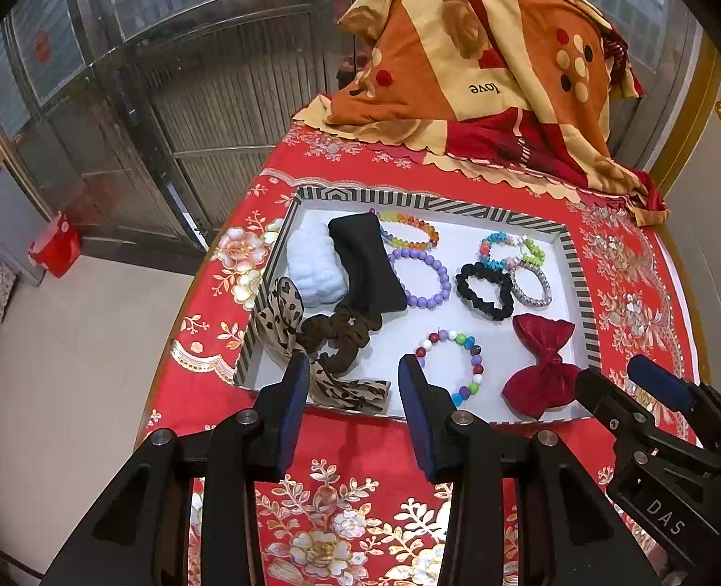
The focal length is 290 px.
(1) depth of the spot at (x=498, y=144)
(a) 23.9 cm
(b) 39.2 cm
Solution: (b)
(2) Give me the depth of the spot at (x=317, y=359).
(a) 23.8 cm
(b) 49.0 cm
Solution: (a)
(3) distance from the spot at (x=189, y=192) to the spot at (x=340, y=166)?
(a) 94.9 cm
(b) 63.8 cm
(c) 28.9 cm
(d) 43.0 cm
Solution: (a)
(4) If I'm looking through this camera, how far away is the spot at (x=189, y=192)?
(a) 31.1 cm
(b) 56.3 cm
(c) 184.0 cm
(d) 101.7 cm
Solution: (d)
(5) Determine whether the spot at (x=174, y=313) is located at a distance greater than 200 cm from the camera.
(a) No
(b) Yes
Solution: (a)
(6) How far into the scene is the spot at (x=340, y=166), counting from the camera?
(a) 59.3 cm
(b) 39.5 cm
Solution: (b)
